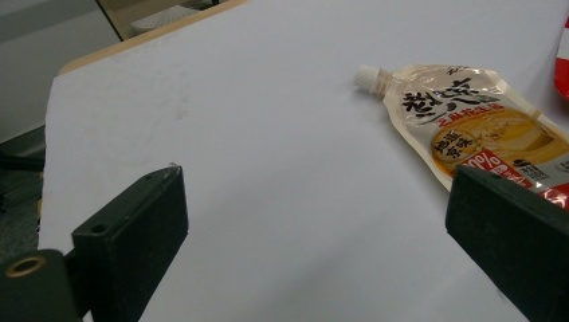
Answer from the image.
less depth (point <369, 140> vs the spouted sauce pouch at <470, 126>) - The spouted sauce pouch at <470, 126>.
